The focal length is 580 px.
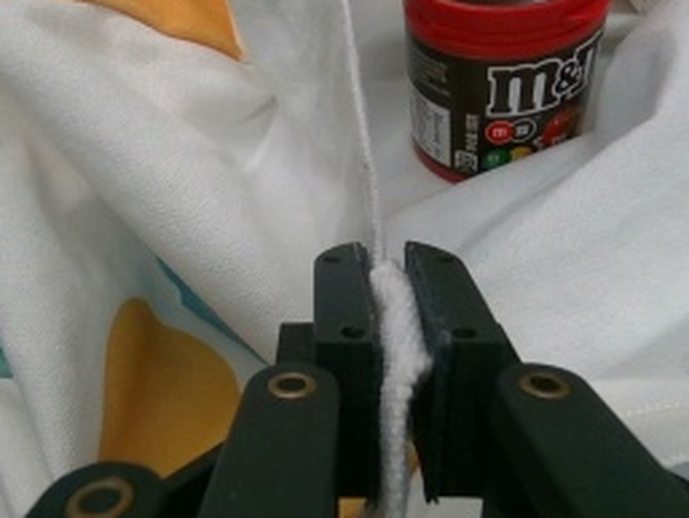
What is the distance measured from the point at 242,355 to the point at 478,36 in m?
0.12

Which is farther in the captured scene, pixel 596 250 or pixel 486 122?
pixel 486 122

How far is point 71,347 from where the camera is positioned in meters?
0.13

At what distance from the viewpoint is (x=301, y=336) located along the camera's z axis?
89mm

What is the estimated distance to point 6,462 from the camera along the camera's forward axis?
134mm

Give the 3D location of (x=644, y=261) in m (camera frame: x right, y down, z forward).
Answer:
(0.076, 0.001, 0.150)

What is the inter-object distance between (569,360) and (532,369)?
0.07 meters

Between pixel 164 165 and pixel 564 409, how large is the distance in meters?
0.11

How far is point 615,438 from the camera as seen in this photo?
62 mm

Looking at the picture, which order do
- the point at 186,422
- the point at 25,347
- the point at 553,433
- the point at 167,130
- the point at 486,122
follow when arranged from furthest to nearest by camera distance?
the point at 486,122 > the point at 186,422 > the point at 167,130 > the point at 25,347 > the point at 553,433

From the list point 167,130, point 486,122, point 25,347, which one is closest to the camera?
point 25,347

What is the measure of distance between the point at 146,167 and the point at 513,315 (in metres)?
0.10

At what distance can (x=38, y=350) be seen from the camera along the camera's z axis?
125 mm

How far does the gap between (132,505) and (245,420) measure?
0.048 ft

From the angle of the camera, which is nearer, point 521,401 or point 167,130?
point 521,401

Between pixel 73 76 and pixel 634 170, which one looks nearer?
pixel 73 76

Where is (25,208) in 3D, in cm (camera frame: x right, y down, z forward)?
(-7.3, -1.2, 13.1)

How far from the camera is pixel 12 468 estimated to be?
0.437 ft

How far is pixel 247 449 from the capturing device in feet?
0.20

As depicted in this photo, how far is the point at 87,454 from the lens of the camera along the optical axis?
0.13m

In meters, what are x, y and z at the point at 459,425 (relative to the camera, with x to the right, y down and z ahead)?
(0.016, 0.023, 0.080)

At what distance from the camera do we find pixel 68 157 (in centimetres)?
14.4
